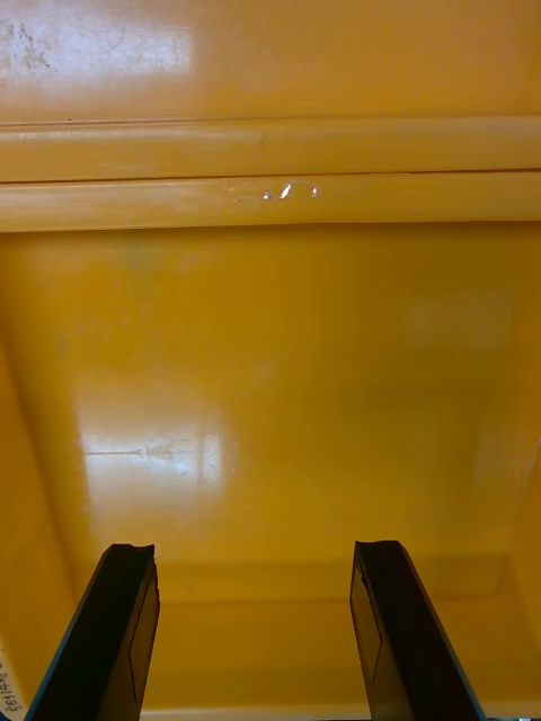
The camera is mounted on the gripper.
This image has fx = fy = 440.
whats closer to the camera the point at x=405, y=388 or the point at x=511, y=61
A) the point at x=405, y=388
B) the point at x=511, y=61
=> B) the point at x=511, y=61
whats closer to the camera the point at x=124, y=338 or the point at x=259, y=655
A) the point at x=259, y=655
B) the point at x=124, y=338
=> B) the point at x=124, y=338
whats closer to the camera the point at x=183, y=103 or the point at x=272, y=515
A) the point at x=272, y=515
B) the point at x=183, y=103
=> B) the point at x=183, y=103
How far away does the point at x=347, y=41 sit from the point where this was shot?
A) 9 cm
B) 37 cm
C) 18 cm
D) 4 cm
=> C) 18 cm
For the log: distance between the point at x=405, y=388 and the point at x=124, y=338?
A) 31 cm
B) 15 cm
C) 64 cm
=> B) 15 cm
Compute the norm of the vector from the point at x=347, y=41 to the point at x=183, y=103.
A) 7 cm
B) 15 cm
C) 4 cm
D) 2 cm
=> A) 7 cm
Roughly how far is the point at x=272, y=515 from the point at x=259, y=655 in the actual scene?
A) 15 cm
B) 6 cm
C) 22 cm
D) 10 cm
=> D) 10 cm
